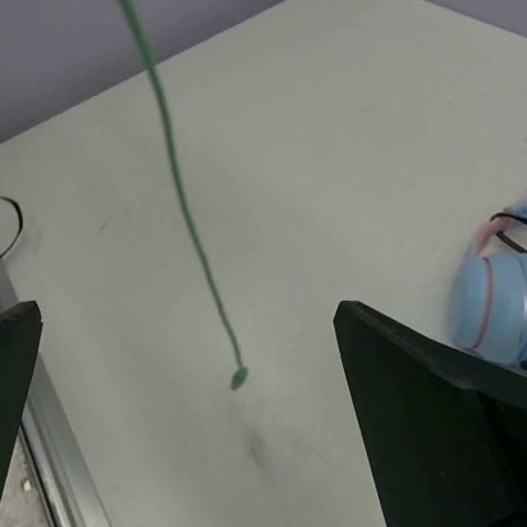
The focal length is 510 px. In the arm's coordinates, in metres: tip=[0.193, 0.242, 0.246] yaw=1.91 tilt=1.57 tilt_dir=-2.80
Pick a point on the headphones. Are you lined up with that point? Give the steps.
Headphones: pixel (503, 292)
Going straight down, the gripper lands at: (271, 517)
Offset right in the picture ≈ 0.177 m
Offset up in the picture ≈ 0.110 m
Picture right, in the arm's axes = (cos(yaw), sin(yaw)) = (cos(1.91), sin(1.91)) = (-0.333, 0.943)
Picture up, in the arm's axes = (-sin(yaw), cos(yaw)) = (-0.943, -0.333)
Move = offset right × picture right + offset up × picture up = 0.177 × (-0.333, 0.943) + 0.110 × (-0.943, -0.333) = (-0.163, 0.130) m
Goal = tip + move = (0.193, 0.242) + (-0.163, 0.130) = (0.030, 0.372) m
Distance to move = √((-0.163)² + 0.130²) = 0.208 m
Lined up (within 0.02 m)? 0.208 ≥ 0.02, so no
